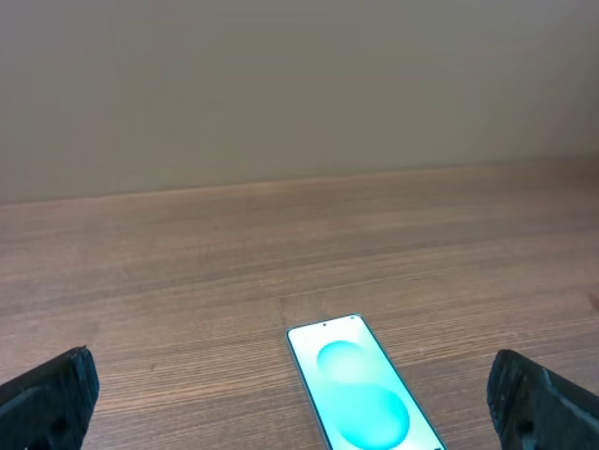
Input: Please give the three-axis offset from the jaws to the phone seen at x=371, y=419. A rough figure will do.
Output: 5 centimeters to the right, 16 centimeters down and 11 centimeters forward
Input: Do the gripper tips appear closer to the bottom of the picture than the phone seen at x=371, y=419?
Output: no
